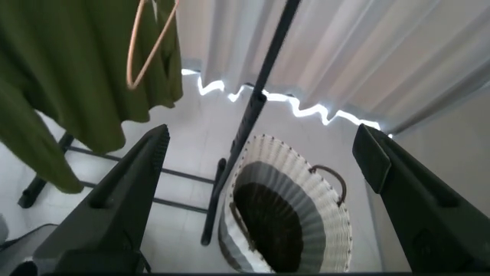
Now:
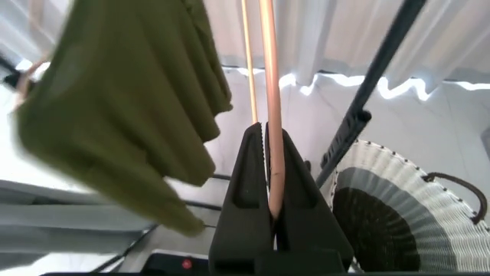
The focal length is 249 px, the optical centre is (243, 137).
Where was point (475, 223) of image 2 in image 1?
[339, 206]
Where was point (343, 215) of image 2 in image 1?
[249, 209]
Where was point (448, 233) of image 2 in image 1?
[323, 218]
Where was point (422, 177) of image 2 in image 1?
[308, 170]
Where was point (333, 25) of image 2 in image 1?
[261, 44]
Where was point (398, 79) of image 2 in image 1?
[306, 101]
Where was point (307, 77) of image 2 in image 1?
[234, 84]
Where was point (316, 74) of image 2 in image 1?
[243, 85]
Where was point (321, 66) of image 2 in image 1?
[249, 79]
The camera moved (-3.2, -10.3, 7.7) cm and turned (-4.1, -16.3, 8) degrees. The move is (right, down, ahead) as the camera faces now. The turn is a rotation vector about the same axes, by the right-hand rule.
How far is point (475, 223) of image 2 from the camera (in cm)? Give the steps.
Same point in image 1: (339, 206)
Lens distortion: too large to triangulate
Depth by eye ≈ 59.2 cm
